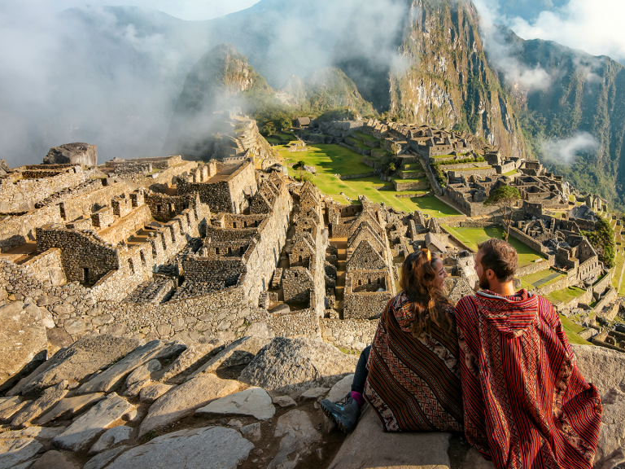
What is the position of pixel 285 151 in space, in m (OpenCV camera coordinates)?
(-4.66, -14.36, 69.62)

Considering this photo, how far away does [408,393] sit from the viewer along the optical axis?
13.7 feet

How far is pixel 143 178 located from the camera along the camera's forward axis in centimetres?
2438

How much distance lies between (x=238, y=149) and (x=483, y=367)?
45.2 m

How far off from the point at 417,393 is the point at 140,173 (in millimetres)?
26096

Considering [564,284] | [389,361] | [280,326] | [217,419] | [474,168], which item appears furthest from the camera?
[474,168]

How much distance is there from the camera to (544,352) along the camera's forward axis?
12.0ft

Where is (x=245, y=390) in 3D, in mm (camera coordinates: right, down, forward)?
(-979, 2289, 5924)

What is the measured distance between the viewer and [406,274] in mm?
4027

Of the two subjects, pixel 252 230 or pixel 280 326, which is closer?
pixel 280 326

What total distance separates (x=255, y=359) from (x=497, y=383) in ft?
13.7

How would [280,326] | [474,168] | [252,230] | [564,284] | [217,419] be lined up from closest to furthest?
[217,419] < [280,326] < [252,230] < [564,284] < [474,168]

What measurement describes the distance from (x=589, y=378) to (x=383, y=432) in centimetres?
293

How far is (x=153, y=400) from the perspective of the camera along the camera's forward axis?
592 centimetres

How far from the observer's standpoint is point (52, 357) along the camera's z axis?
26.3 ft

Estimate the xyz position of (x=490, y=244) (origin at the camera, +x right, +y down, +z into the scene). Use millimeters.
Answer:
(1768, 100, 3868)

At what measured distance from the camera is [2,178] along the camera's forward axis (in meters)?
15.8

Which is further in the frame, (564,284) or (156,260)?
(564,284)

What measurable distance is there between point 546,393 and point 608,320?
37148 millimetres

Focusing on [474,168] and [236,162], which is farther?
[474,168]

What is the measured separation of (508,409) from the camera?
11.8ft

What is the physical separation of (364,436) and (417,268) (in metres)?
1.91

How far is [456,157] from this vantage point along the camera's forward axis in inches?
2450
